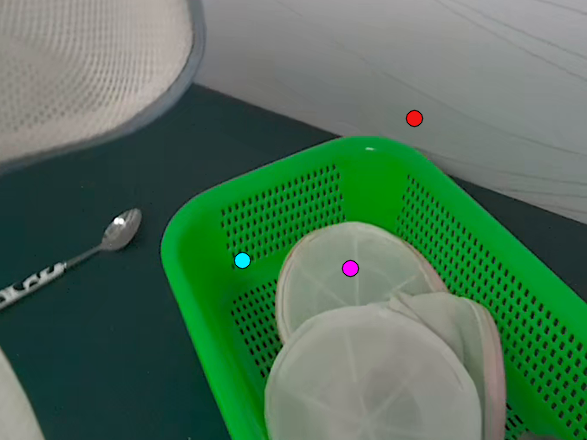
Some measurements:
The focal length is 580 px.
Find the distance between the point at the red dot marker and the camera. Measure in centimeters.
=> 72.2 cm
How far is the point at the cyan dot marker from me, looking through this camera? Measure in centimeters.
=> 59.9 cm
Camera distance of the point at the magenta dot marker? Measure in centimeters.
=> 58.9 cm
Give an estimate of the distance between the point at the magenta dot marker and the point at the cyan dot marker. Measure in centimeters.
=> 10.7 cm
